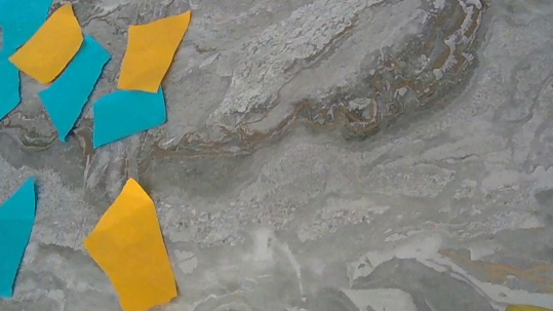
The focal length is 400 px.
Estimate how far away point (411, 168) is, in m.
0.198
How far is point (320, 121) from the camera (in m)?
0.221
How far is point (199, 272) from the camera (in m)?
0.218
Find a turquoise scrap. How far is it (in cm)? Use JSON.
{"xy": [66, 98], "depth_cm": 28.9}
